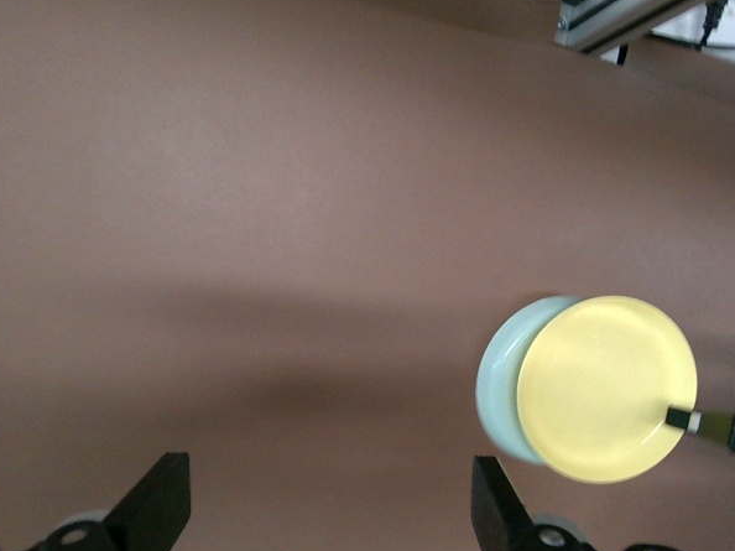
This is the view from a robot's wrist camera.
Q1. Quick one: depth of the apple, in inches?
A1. Not in view

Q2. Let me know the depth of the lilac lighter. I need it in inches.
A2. Not found

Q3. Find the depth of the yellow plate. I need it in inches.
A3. 17.6 in

